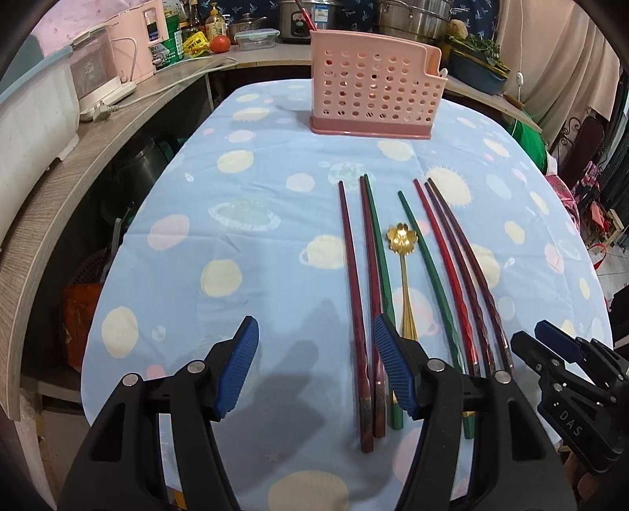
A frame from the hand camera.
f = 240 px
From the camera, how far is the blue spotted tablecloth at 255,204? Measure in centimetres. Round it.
23 centimetres
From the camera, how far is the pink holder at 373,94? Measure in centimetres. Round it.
26 centimetres
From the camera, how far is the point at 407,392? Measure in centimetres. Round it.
7 centimetres
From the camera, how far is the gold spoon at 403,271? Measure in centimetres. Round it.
19 centimetres
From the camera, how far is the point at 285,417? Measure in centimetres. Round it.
13 centimetres
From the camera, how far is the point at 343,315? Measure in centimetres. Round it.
17 centimetres
